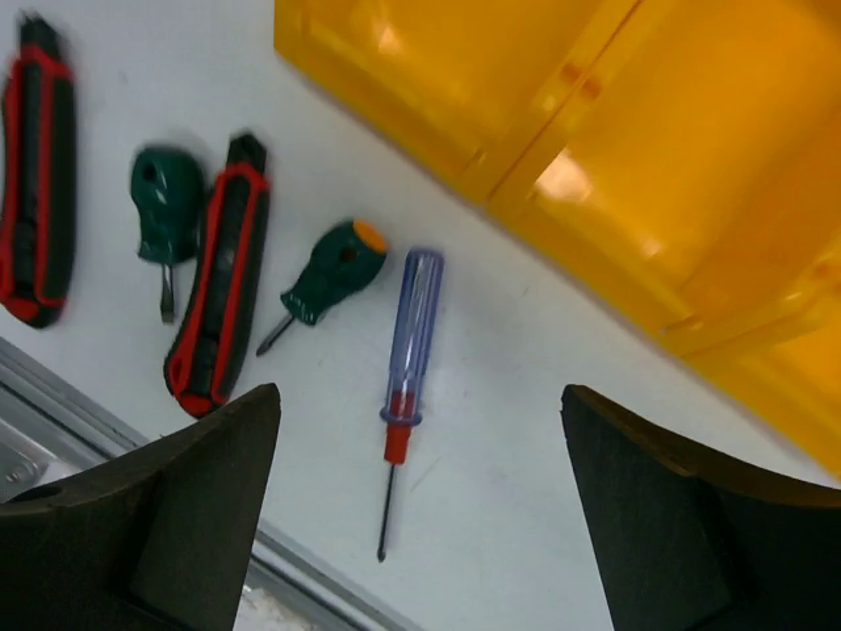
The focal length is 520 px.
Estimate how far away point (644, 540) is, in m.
0.096
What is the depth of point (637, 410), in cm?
28.9
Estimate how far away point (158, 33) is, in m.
0.261
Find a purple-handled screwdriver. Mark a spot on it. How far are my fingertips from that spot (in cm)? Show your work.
Where the fingertips would meet: pixel (420, 400), depth ≈ 14.9 cm
Purple-handled screwdriver: pixel (410, 345), depth ≈ 27.4 cm
Ahead = object depth − fingertip depth = 27.4 − 14.9 = 12.5 cm
Right of the fingertips ≈ -0.7 cm
Down from the fingertips ≈ -1.0 cm
Total distance = √(ahead² + right² + down²) = √(12.5² + (-0.7)² + (-1.0)²) = 12.6 cm
